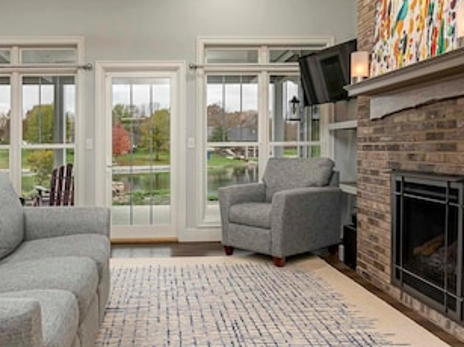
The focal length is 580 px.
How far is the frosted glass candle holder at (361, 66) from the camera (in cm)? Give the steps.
Edges: (359, 50), (358, 82)
True span ≈ 24.6 cm
Apparent span = sqrt((359 - 358)^2 + (82 - 50)^2) = 32 px
Depth = focal length * true span / apparent span = 580 * 24.6 / 32 = 445.9 cm
